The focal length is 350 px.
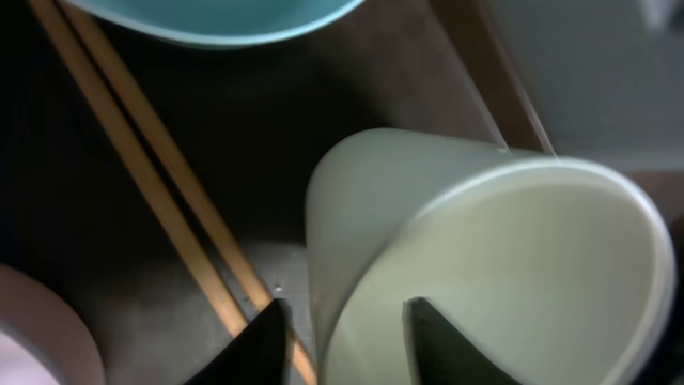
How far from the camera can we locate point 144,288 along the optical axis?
123 millimetres

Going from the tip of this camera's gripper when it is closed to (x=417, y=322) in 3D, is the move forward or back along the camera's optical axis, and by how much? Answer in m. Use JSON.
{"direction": "back", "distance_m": 0.018}

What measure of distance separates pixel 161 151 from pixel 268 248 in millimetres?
53

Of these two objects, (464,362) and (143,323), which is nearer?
(464,362)

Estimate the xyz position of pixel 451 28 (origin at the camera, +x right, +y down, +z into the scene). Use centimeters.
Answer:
(4.9, -7.5, 15.8)

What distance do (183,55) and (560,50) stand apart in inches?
7.10

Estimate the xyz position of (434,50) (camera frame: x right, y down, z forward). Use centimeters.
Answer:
(4.1, -6.4, 15.7)

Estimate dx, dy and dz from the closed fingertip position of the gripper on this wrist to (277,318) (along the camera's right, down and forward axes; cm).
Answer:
(-1.5, -0.3, -1.1)

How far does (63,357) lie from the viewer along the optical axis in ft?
0.38

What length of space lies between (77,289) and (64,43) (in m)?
0.08

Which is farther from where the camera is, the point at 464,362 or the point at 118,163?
the point at 118,163

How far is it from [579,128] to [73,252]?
23.8 centimetres

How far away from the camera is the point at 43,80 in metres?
0.11

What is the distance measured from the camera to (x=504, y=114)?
0.17 m

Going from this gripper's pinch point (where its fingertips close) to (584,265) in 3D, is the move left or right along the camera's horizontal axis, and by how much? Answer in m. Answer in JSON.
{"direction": "right", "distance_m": 0.080}

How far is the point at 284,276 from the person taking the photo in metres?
0.14

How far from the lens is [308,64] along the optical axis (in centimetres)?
13.7

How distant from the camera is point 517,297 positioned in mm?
118

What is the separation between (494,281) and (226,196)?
10.2 centimetres

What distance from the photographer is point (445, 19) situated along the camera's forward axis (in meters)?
0.16

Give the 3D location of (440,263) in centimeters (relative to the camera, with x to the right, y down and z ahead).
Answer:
(3.5, 2.6, 12.8)

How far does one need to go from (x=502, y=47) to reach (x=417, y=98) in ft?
0.18

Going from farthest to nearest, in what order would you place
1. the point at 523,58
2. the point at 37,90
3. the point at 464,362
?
the point at 523,58 > the point at 37,90 > the point at 464,362

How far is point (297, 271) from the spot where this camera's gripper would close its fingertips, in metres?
0.05

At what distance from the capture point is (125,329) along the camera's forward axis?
12.2 centimetres

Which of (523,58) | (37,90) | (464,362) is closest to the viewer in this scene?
(464,362)
